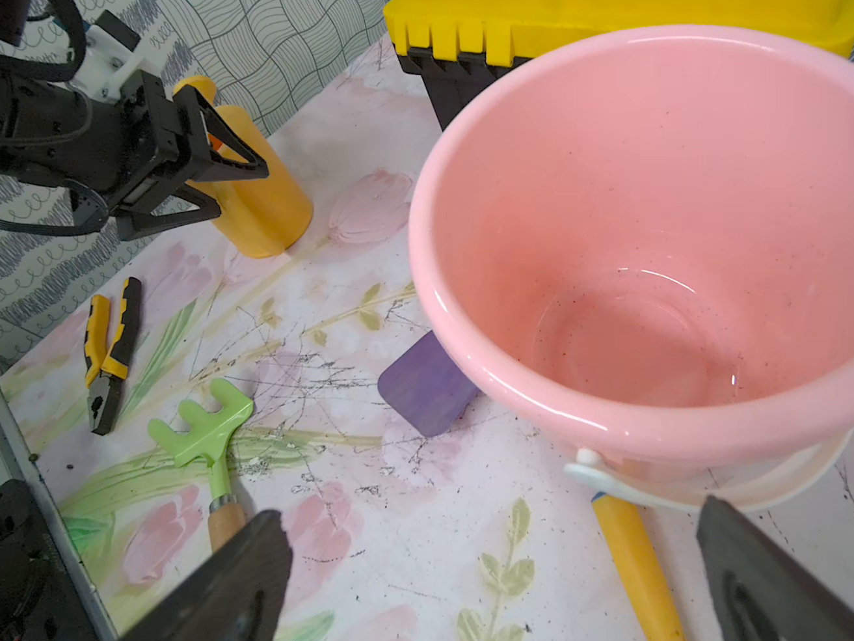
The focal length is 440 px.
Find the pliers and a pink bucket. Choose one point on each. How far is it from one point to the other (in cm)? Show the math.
Pliers: at (106, 362), depth ≈ 42.9 cm
Pink bucket: at (696, 226), depth ≈ 30.2 cm
Difference in the image plane ≈ 53.1 cm
Depth difference = 42.9 - 30.2 = 12.7 cm
Distance = √(difference in the image plane² + depth difference²) = √(53.1² + 12.7²) = 54.6 cm
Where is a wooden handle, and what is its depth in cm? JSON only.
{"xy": [218, 522], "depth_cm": 31.5}
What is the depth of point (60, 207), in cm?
51.2
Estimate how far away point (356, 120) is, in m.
0.60
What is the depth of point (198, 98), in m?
0.32
